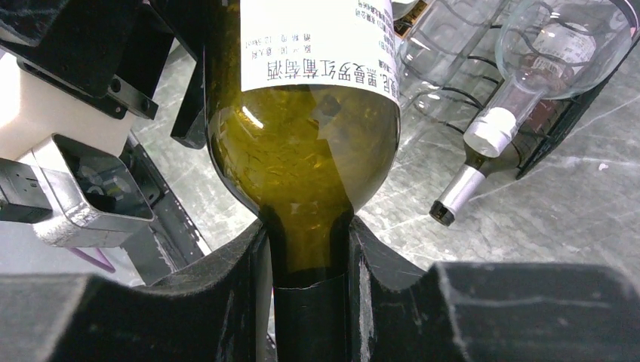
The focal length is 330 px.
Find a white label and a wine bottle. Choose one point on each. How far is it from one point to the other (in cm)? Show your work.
White label: pixel (314, 41), depth ≈ 9.5 cm
Wine bottle: pixel (300, 90), depth ≈ 9.5 cm
Difference across the image ≈ 1.5 cm
Depth difference = 9.5 - 9.5 = 0.0 cm
Total distance = √(difference across the image² + depth difference²) = √(1.5² + 0.0²) = 1.5 cm
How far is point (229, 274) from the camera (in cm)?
7.8
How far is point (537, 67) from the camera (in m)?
0.261
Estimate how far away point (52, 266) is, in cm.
51.1
